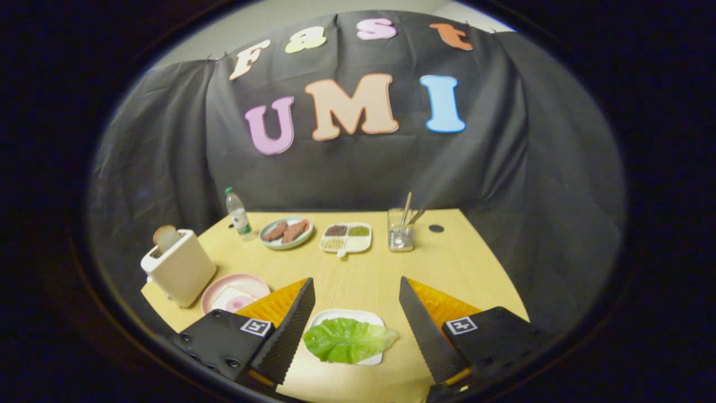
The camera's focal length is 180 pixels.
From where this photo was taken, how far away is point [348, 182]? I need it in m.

0.807 m, roughly.

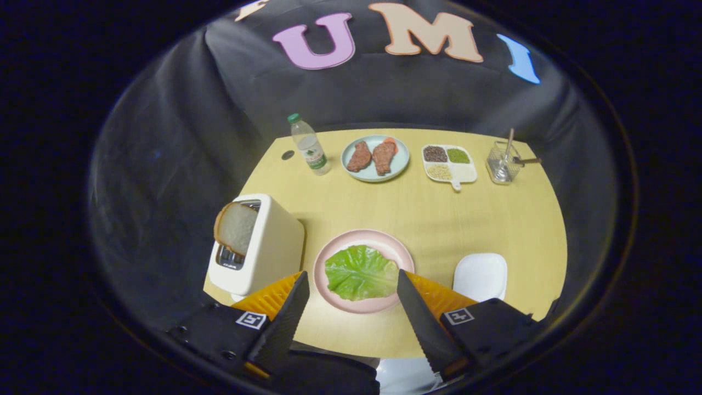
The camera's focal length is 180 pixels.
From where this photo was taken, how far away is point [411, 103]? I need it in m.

0.574 m, roughly.

